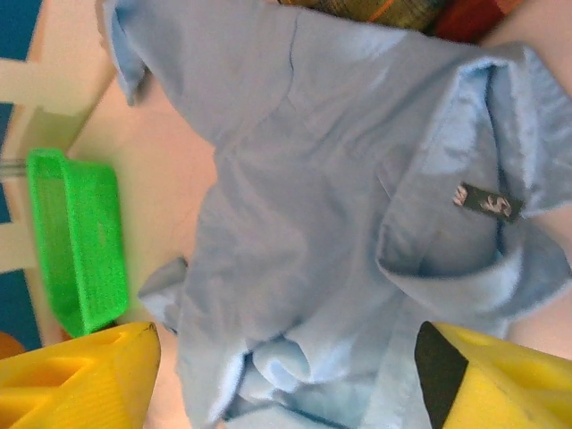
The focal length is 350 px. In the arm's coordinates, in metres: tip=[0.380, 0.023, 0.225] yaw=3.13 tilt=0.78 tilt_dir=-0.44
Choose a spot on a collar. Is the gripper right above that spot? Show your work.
Collar: at (465, 214)
Where the gripper would land: (477, 229)
Error right in the image ≈ -0.008 m
Error up in the image ≈ 0.009 m
Image right, in the arm's axes = (cos(yaw), sin(yaw)) = (cos(3.13), sin(3.13)) = (-1.000, 0.012)
Image up, in the arm's axes = (-sin(yaw), cos(yaw)) = (-0.012, -1.000)
Move = error right × image right + error up × image up = -0.008 × (-1.000, 0.012) + 0.009 × (-0.012, -1.000) = (0.008, -0.009) m
Target = tip + move = (0.380, 0.023) + (0.008, -0.009) = (0.388, 0.014) m
Distance to move = √(0.008² + (-0.009)²) = 0.012 m
Lined up (within 0.02 m)? 0.012 < 0.02, so yes
